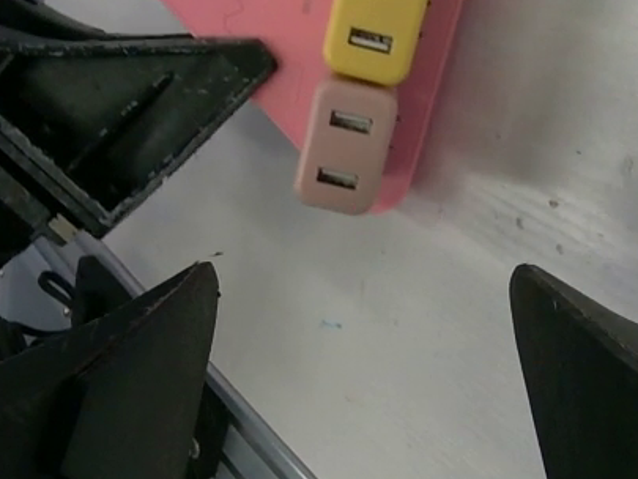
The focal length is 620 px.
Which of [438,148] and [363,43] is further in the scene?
[438,148]

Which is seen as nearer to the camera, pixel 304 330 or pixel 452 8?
pixel 452 8

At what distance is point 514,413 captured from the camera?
9.23 inches

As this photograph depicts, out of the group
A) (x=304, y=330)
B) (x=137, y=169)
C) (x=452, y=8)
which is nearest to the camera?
(x=452, y=8)

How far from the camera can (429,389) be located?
10.42 inches

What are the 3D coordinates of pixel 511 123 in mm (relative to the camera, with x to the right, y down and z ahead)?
(71, -42, 221)

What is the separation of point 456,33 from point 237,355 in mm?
224

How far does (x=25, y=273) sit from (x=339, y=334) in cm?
42.1

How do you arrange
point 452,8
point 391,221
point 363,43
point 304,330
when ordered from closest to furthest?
1. point 363,43
2. point 452,8
3. point 391,221
4. point 304,330

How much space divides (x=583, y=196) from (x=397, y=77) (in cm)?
8.0

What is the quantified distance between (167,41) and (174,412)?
0.449 ft

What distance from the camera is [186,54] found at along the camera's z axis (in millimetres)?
213

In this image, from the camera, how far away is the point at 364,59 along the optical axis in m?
0.17

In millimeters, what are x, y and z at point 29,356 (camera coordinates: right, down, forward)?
(-43, 17, 97)

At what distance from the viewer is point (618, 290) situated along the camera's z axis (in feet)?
0.65

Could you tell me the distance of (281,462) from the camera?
0.34 metres

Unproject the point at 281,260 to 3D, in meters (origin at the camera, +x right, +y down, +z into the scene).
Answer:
(-0.019, 0.011, 0.329)

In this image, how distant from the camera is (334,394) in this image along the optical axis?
310 mm

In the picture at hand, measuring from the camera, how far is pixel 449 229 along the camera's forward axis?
0.25m

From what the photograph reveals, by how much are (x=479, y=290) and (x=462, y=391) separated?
44mm

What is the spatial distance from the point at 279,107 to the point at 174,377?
0.13 meters

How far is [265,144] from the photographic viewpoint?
0.33 meters

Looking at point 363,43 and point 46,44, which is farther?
point 46,44
